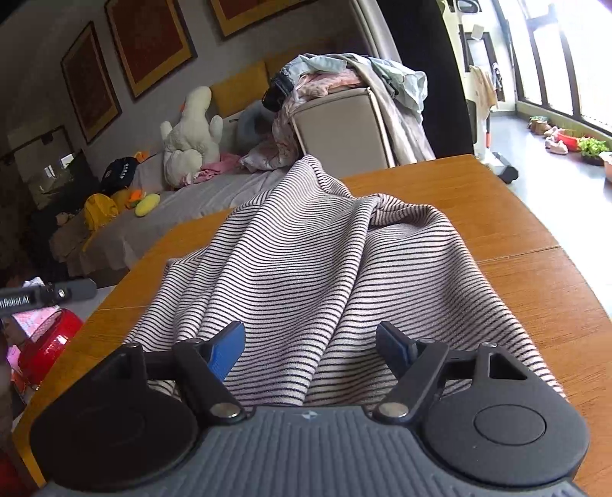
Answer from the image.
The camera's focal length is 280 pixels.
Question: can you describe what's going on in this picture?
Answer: a striped piece of fabric is spread out on a wooden table, with a dark two-fingered gripper at the bottom of the view. behind it is a cluttered living room with a sofa, a big pale plush toy, clothes piled over a chair and framed panels on the wall. bright light comes in from the windows on the right, where some potted plants sit on the floor.

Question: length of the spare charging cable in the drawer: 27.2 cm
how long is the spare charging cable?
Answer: the spare charging cable is 27.2 cm long.

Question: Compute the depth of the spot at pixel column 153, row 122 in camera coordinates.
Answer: About 1741 mm

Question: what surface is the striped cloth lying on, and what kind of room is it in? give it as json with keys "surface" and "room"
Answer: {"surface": "wooden table", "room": "living room"}

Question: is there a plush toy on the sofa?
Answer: yes, there's a big pale plush toy sitting on the sofa.

